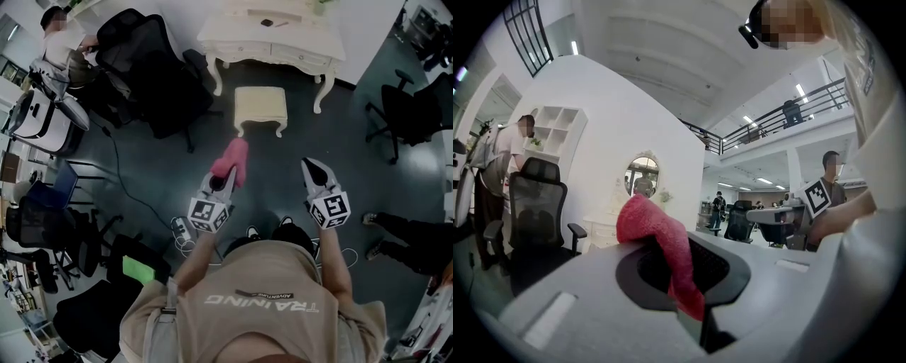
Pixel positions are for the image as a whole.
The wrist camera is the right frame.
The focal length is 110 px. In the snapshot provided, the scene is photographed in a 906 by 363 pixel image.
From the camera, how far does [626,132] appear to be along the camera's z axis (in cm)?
135.2

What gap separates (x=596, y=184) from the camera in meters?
1.151

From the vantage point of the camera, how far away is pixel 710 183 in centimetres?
572.1

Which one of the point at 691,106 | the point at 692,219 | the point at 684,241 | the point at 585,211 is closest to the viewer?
the point at 684,241

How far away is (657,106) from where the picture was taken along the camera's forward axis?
1.586 m

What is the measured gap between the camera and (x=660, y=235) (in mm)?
66

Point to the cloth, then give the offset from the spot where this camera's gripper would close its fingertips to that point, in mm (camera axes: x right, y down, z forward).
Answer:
[662, 241], offset (-20, -12, -44)

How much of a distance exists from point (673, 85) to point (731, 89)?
8.827 ft

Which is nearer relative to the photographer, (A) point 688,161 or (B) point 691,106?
(A) point 688,161

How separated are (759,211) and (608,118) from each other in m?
1.888

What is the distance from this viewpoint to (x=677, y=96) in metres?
4.693

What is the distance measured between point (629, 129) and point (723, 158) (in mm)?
3718

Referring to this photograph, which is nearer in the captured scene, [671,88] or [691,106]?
[671,88]

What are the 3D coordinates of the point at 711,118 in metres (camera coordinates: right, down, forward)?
(1.668, -3.248, 5.085)

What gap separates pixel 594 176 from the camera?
1154mm

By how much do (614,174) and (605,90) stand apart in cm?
148.4

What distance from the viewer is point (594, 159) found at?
46.01 inches

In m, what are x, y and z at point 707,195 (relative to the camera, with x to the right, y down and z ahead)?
(1.468, 0.899, 5.606)
